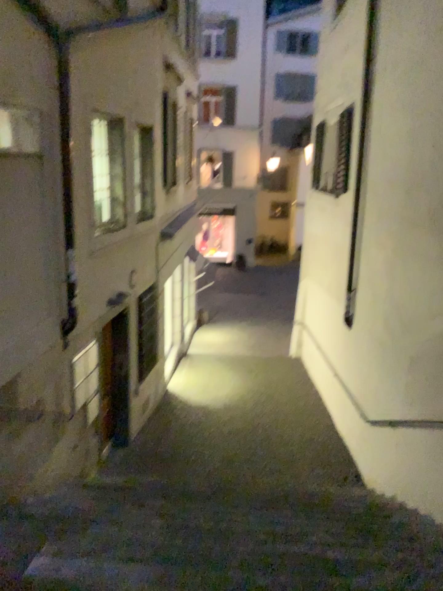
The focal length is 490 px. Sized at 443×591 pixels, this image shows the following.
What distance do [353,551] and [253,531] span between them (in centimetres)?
62

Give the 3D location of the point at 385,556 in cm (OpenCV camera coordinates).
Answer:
(90, 145, 267)

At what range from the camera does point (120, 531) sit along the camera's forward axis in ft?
9.57

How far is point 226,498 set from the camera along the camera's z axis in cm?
421

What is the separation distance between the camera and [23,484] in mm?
4059

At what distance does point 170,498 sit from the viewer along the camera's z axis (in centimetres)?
409

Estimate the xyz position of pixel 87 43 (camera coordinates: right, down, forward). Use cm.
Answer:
(-121, -223, 447)

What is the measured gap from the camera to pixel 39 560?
2238 mm

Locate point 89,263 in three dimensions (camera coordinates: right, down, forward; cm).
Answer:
(-131, -26, 495)

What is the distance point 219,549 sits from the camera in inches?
102

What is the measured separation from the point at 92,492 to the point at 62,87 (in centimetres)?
353

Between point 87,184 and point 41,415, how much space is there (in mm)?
2166

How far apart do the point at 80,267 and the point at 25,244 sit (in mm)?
875

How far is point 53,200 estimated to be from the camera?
14.4ft

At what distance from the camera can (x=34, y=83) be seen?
3885 millimetres

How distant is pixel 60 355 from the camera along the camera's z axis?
4637 mm
